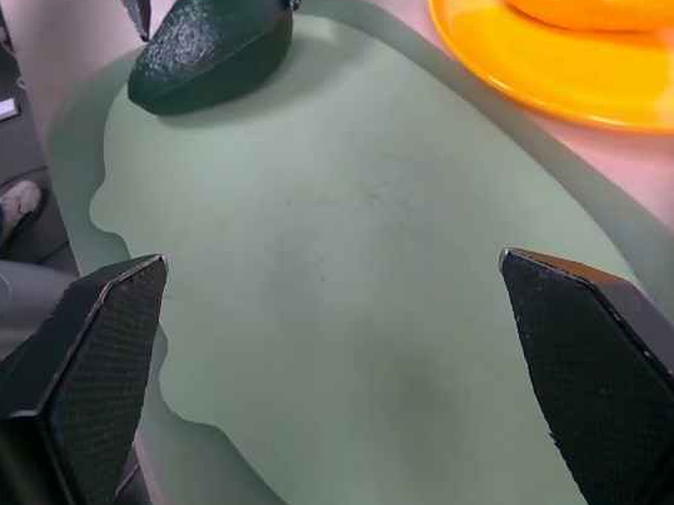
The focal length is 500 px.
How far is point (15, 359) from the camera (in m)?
0.062
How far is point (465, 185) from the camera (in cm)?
21.6
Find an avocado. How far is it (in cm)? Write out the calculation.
Pixel: (223, 38)
Opposite edges: (171, 9), (251, 89)
Apparent span = sqrt((251 - 171)**2 + (89 - 9)**2) = 113 px
Actual span ~ 5.3 cm
Depth = focal length * actual span / apparent span = 500 * 5.3 / 113 = 23.5 cm
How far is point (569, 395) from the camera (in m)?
0.077
